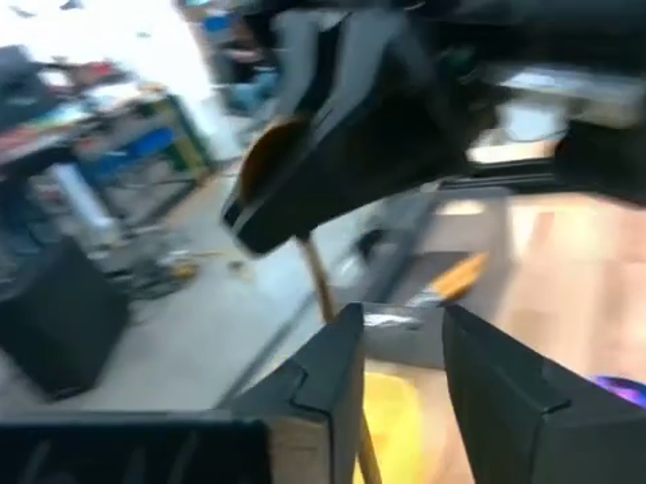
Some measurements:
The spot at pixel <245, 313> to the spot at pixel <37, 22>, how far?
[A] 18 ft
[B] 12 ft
[B]
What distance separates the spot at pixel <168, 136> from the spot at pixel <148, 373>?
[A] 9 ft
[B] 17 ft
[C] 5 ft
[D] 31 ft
[A]
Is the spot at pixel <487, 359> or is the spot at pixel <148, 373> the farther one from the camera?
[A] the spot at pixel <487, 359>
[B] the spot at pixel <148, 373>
[B]
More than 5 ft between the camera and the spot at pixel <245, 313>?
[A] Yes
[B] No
[A]
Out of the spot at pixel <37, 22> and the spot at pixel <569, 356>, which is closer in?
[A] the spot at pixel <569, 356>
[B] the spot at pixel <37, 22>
[A]
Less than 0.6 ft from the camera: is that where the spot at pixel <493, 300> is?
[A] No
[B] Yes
[A]
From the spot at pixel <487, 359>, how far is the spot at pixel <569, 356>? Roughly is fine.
1 ft
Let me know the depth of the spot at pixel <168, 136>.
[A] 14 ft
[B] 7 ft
[A]
